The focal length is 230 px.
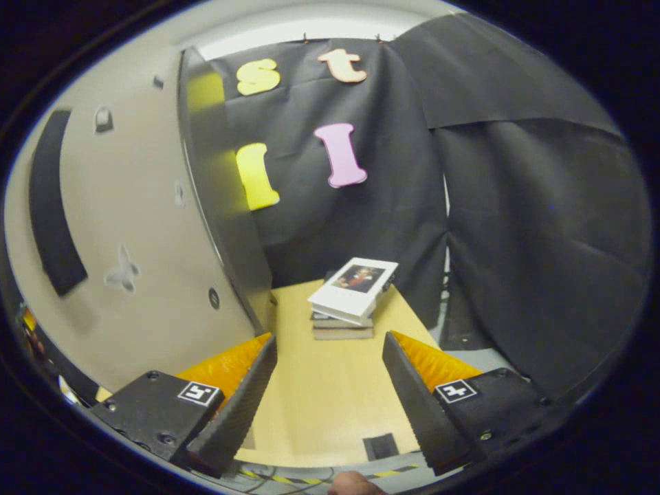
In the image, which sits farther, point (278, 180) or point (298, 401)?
point (278, 180)

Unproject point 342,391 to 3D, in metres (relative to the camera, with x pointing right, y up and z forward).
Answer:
(0.029, -0.360, 0.392)

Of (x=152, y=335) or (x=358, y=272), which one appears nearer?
(x=152, y=335)

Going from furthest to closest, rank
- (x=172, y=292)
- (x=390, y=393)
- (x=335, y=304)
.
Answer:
(x=335, y=304)
(x=390, y=393)
(x=172, y=292)

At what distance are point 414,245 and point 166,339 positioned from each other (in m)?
0.995

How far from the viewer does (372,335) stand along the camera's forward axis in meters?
0.528

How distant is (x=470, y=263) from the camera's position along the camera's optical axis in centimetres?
88.1

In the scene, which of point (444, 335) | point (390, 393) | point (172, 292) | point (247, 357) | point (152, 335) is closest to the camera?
point (247, 357)

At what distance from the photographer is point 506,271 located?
0.667m

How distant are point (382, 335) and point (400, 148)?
84.9cm

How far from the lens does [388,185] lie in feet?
2.992

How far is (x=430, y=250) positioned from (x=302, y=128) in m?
0.866

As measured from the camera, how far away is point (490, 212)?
0.686 metres

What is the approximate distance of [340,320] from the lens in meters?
0.526

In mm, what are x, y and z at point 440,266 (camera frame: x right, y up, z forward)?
(563, -106, 1029)

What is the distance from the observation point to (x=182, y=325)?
0.208 metres

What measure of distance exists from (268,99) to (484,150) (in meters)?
0.938

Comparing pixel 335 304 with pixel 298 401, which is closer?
pixel 298 401

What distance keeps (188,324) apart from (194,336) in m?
0.022

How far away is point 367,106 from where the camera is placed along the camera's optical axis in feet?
2.571

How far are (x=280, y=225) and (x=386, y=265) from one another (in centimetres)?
46.6

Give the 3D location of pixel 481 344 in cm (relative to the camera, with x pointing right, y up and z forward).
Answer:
(85.1, -60.5, 90.3)

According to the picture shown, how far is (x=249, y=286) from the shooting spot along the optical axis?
46.6cm
